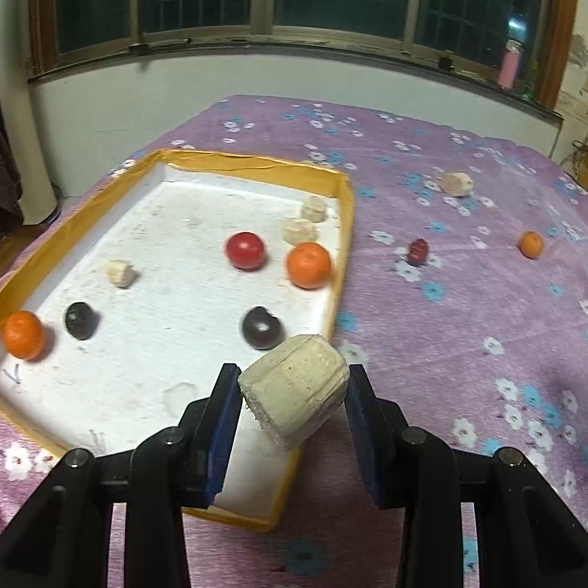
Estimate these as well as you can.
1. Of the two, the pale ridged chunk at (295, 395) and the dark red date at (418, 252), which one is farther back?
The dark red date.
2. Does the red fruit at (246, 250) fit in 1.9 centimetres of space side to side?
No.
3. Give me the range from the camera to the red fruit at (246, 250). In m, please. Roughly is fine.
0.24 metres.
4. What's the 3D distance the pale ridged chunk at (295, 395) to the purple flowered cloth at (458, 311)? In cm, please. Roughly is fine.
20 centimetres.
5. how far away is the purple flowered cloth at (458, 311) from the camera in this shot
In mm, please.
244 millimetres.
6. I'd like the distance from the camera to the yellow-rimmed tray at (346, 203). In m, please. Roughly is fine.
0.28 metres.
